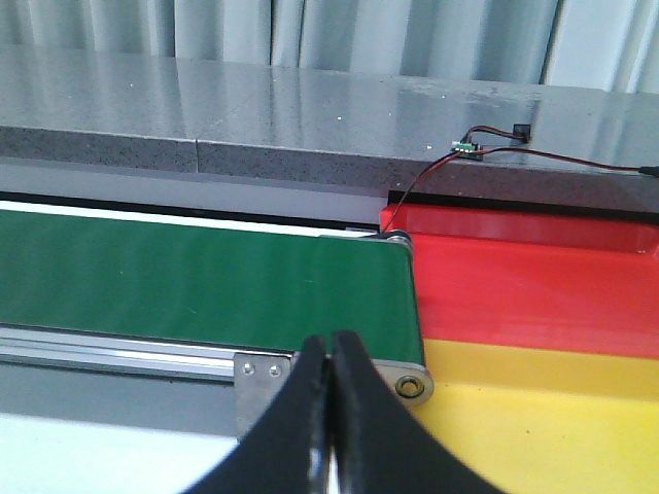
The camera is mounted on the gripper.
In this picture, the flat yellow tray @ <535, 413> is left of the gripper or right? With the gripper as reference, the flat yellow tray @ <535, 413> sits to the right.
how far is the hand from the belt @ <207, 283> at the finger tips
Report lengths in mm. Right now, the belt @ <207, 283> is 250 mm from the gripper tips.
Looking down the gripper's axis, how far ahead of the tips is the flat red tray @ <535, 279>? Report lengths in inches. Along the tool axis, the flat red tray @ <535, 279> sits beyond the tool tip by 14.6 in.
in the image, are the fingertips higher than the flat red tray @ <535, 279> No.
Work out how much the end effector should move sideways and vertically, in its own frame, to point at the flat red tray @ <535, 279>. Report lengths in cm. Aligning the claw with the flat red tray @ <535, 279> in the gripper frame takes 20.6 cm right and 15.1 cm down.
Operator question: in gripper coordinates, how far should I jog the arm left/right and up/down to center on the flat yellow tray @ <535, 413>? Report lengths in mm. The sideways and vertical offset from the gripper's axis to the flat yellow tray @ <535, 413> is 139 mm right and 166 mm down.
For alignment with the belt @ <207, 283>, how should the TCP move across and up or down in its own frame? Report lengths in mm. To line the gripper up with the belt @ <207, 283> in its own frame, it should move 87 mm left and 84 mm down.
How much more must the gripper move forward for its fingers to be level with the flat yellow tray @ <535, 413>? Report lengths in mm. Along the tool axis, the flat yellow tray @ <535, 413> sits beyond the tool tip by 188 mm.
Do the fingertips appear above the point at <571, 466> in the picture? Yes.
